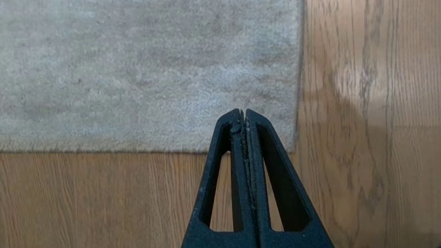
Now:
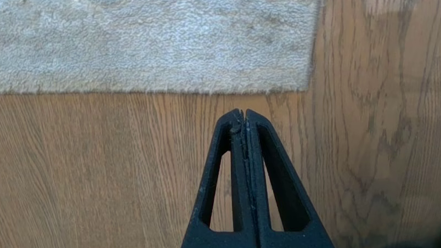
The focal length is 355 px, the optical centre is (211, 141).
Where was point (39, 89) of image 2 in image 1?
[79, 148]
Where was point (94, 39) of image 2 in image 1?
[127, 109]
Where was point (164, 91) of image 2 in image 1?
[179, 151]
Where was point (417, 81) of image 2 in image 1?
[382, 145]
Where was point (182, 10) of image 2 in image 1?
[196, 89]
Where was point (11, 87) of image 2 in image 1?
[56, 146]
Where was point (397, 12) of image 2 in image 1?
[358, 93]
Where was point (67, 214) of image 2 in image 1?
out of view
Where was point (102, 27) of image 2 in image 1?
[135, 101]
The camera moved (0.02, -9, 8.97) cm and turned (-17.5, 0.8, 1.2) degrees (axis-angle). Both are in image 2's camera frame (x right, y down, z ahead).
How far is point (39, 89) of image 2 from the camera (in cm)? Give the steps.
Same point in image 1: (79, 148)
Lens distortion: small
With the camera's turn undone = (79, 148) rotated by (17.5, -0.8, -1.2) degrees = (67, 39)
Disparity in y = 39 - 89 = -50 px
Pixels from centre = 39 - 141 = -102 px
Depth = (focal length * move down - pixels from centre * move ahead) / disparity = (355 * (-9) - (-102) * 8.97) / (-50) = (-3195 - (-914.94)) / (-50) = -2280.06 / (-50) = 45.6 cm
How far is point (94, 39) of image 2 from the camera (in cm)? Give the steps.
Same point in image 1: (127, 109)
Lens distortion: small
With the camera's turn undone = (127, 109) rotated by (17.5, -0.8, -1.2) degrees = (113, -5)
Disparity in y = -5 - 39 = -44 px
Pixels from centre = -5 - 141 = -146 px
Depth = (focal length * move down - pixels from centre * move ahead) / disparity = (355 * (-9) - (-146) * 8.97) / (-44) = (-3195 - (-1309.62)) / (-44) = -1885.38 / (-44) = 42.8 cm
